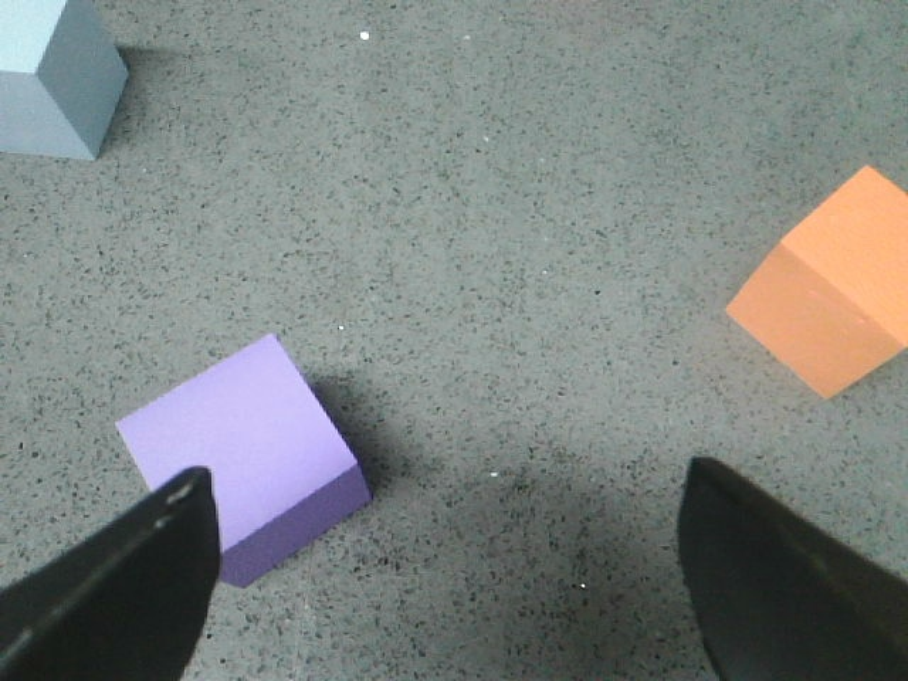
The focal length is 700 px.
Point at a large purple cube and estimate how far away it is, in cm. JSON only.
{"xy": [247, 419], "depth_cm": 24.3}
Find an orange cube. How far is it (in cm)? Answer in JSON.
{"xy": [825, 301], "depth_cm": 27.9}
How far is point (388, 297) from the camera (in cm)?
33.0
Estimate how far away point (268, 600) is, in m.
0.273
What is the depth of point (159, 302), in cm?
32.5
